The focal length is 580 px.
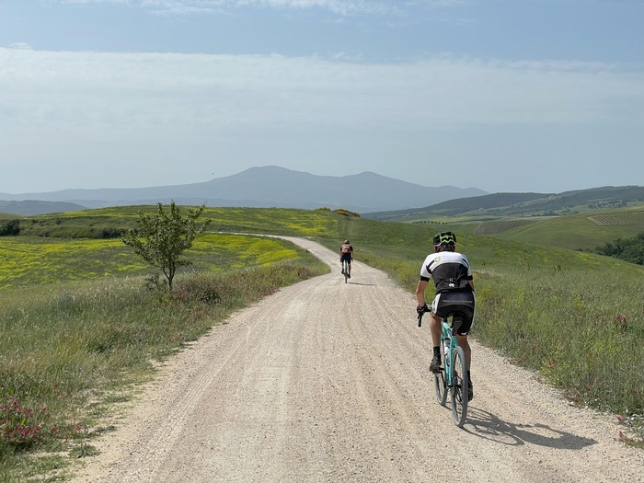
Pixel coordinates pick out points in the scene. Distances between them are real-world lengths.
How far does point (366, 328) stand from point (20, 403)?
8.79 meters

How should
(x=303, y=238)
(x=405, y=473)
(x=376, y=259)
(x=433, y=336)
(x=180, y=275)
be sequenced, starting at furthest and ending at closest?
(x=303, y=238) > (x=376, y=259) > (x=180, y=275) > (x=433, y=336) > (x=405, y=473)

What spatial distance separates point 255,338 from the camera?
13.9m

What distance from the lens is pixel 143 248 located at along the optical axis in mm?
20547

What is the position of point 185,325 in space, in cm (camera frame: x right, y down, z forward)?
(-364, 223, 1538)

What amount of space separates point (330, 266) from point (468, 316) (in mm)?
36072

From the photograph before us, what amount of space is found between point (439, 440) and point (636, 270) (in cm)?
7327

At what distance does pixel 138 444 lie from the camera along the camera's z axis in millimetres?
6828

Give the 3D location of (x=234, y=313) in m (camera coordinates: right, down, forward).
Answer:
(-2.78, 2.27, 18.31)

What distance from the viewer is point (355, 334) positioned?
46.6 feet

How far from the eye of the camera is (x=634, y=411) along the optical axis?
7895 millimetres

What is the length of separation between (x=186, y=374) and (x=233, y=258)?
1863 inches

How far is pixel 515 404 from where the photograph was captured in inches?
333

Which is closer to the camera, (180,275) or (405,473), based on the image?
(405,473)

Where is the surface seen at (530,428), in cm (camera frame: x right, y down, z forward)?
(268, 240, 743)

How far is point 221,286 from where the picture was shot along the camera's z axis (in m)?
21.7

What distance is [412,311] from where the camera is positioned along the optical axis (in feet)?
60.2

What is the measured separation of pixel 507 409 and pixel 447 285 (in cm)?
215

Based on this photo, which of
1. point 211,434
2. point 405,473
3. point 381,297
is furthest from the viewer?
point 381,297

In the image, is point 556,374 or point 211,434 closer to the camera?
point 211,434

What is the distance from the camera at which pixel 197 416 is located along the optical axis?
7852 millimetres

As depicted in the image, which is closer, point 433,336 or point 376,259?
point 433,336

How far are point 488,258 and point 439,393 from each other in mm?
61329
